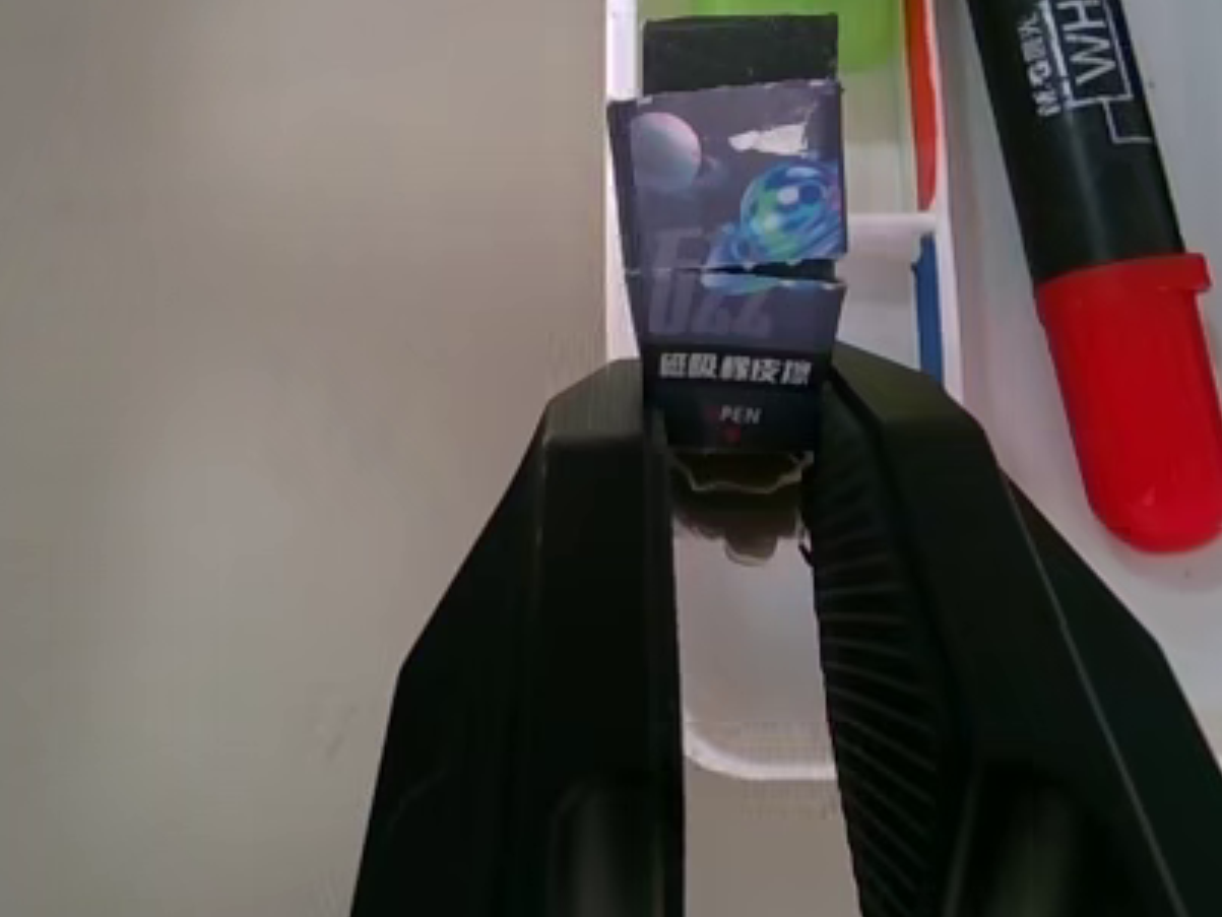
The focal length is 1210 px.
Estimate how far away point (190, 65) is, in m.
0.17
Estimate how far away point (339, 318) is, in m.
0.16
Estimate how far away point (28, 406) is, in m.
0.16
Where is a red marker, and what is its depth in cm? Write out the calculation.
Location: (1119, 284)
Edge pixels: (993, 98), (1134, 61)
Size in pixels = √((1134 - 993)² + (98 - 61)²) = 146 px
Actual size ≈ 1.7 cm
Depth = focal length · actual size / size in pixels = 1210 · 1.7 / 146 = 14.1 cm
